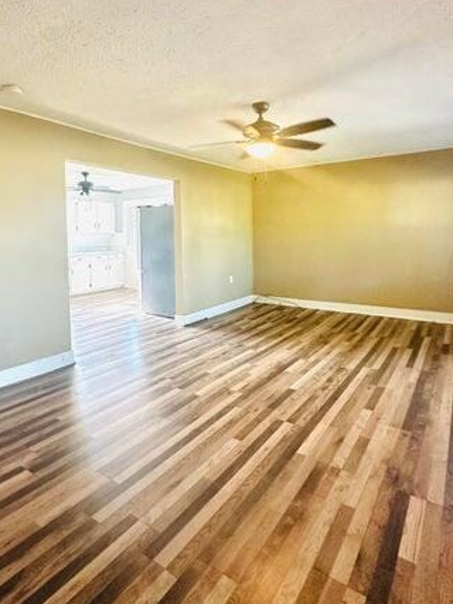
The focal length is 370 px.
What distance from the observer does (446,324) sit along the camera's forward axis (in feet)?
18.3

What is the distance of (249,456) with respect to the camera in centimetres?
246

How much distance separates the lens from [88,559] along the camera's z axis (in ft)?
5.62

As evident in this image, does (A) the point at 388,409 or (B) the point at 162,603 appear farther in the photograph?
(A) the point at 388,409

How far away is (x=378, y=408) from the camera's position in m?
3.10

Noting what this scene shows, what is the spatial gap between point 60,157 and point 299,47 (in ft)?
8.38

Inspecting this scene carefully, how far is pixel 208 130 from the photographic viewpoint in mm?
3906

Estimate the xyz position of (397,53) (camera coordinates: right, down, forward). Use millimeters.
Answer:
(1097, -1621, 2283)

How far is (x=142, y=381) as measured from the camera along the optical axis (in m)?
3.54

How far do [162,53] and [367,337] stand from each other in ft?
13.5

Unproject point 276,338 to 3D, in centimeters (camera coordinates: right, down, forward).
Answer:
(62, 42, 491)

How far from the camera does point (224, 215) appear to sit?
6.19 meters

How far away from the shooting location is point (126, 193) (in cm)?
870

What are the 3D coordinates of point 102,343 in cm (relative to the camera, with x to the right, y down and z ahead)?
(-159, 48, 469)

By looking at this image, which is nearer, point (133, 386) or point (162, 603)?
point (162, 603)

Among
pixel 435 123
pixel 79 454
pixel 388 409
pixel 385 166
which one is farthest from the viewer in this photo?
pixel 385 166

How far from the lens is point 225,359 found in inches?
162

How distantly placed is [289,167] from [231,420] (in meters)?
4.89

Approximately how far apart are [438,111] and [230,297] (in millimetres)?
4039

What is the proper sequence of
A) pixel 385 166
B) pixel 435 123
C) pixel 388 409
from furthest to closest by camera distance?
pixel 385 166, pixel 435 123, pixel 388 409

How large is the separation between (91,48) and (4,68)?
0.73 metres

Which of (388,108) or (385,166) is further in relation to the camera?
(385,166)

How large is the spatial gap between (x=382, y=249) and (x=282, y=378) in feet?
11.0
